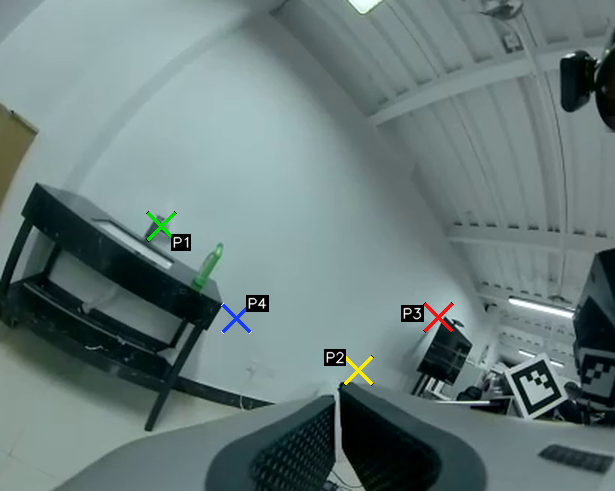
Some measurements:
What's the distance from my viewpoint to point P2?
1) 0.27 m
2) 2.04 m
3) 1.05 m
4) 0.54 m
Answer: 2) 2.04 m
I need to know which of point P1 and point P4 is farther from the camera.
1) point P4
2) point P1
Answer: 1) point P4
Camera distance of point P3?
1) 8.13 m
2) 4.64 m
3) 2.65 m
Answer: 3) 2.65 m
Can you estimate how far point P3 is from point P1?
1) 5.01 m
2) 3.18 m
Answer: 2) 3.18 m
